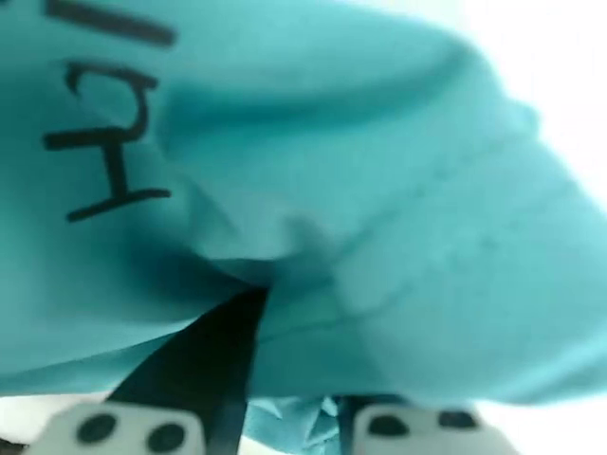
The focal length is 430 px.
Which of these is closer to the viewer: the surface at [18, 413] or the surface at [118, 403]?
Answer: The surface at [118, 403].
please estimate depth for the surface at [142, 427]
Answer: Roughly 73mm.
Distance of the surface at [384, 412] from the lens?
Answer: Roughly 79mm.
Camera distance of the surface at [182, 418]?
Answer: Roughly 75mm.
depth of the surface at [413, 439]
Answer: Roughly 75mm.
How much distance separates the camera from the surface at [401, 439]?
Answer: Roughly 75mm.
